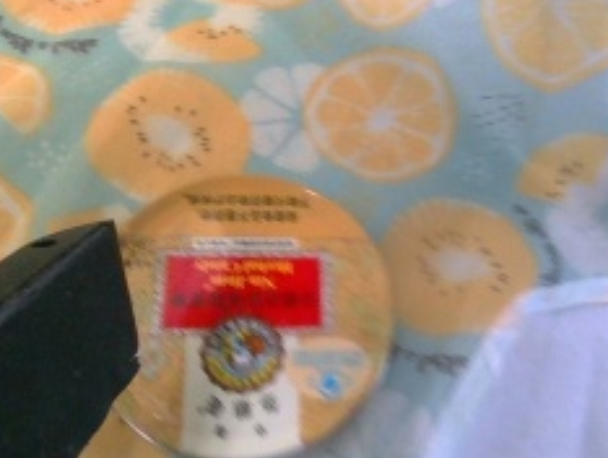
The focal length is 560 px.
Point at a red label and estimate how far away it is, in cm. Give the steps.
Pixel: (219, 287)
Edges: (164, 291), (320, 291)
Size in pixels = 320 − 164 = 156 px
Physical size ≈ 3.6 cm
Distance = focal length × physical size / size in pixels = 560 × 3.6 / 156 = 12.9 cm
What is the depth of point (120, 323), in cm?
8.4
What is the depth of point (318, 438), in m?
0.12
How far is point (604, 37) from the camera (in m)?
0.16
